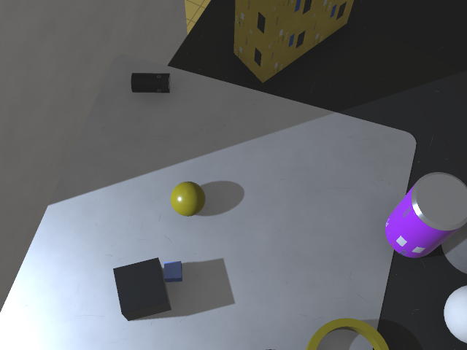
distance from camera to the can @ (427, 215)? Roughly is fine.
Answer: 25 inches.
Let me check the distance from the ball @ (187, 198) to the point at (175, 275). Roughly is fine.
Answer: 4 inches.
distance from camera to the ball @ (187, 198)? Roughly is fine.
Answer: 29 inches.
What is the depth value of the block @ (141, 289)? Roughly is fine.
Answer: 27 inches.
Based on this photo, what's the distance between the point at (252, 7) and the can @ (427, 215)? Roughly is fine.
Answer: 12 inches.
